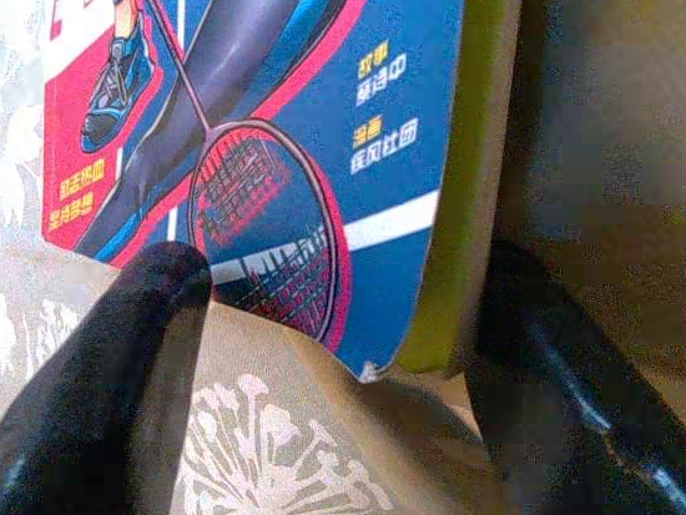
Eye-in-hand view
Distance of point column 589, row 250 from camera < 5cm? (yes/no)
no
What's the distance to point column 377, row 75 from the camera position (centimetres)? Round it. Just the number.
7
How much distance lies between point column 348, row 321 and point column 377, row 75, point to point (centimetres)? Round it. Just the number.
4
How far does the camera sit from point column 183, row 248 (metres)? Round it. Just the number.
0.09
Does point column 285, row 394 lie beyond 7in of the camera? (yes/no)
no
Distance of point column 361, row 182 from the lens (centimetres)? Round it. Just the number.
7
